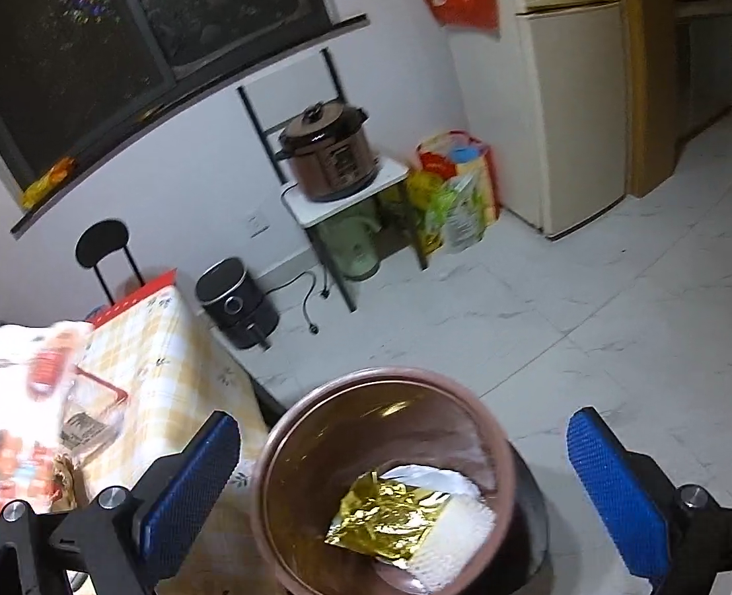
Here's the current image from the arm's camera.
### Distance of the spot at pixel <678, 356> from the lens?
It's roughly 93.7 cm from the lens.

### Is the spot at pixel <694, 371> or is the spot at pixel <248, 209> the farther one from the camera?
The spot at pixel <248, 209> is farther.

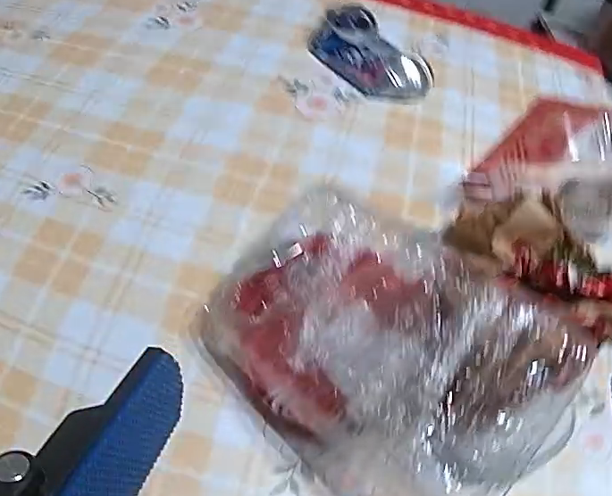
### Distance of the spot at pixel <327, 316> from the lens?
It's roughly 25.2 cm from the lens.

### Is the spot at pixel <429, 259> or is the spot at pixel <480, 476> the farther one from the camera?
The spot at pixel <429, 259> is farther.

